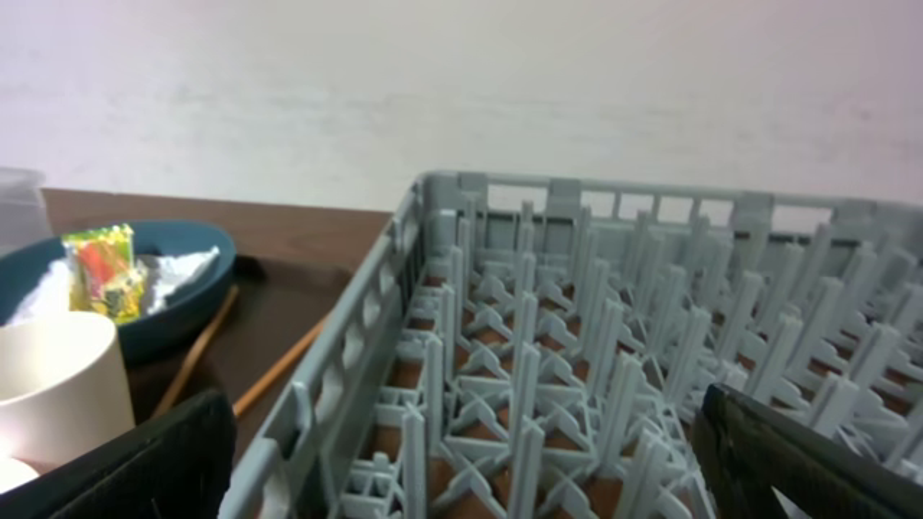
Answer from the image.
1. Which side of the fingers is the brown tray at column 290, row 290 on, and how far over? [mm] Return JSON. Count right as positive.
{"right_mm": -167}
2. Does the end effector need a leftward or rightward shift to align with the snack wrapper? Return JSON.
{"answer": "left"}
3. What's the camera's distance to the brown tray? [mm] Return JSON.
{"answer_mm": 461}
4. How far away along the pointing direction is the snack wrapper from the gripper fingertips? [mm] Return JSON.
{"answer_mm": 276}
